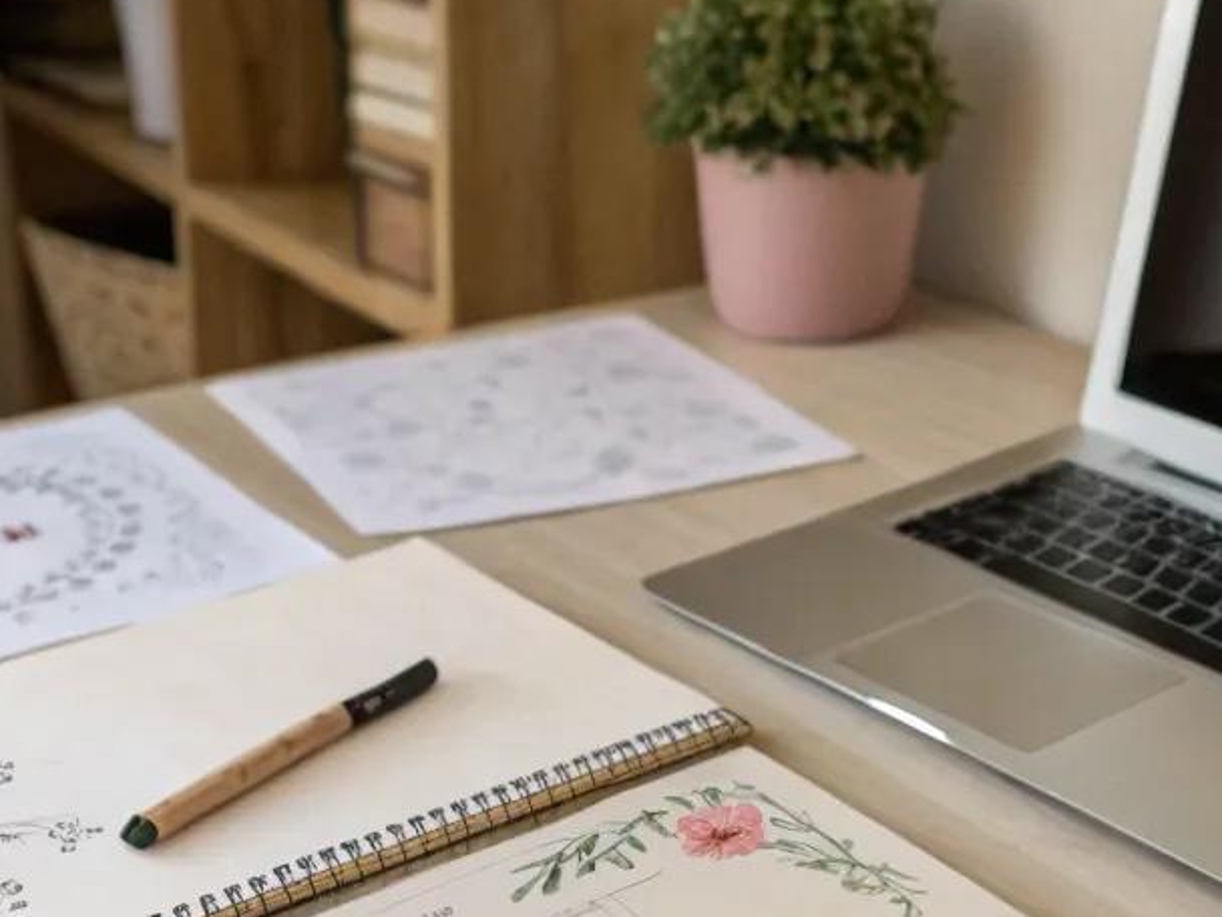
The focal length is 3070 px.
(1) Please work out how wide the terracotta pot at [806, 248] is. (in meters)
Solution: Around 0.102 m.
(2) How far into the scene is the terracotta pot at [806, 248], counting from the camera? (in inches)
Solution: Around 57.2 in.
